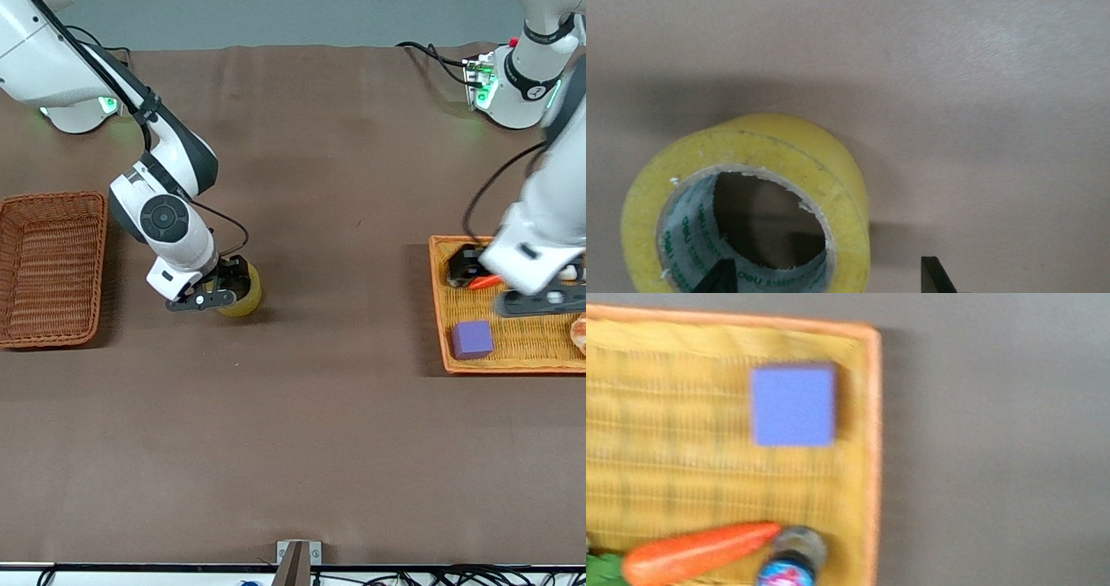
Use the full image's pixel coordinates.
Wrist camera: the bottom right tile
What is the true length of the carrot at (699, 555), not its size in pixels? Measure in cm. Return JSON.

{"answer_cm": 13.1}

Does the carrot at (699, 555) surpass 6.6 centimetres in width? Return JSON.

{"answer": false}

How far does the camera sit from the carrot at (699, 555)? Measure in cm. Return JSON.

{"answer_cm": 49.1}

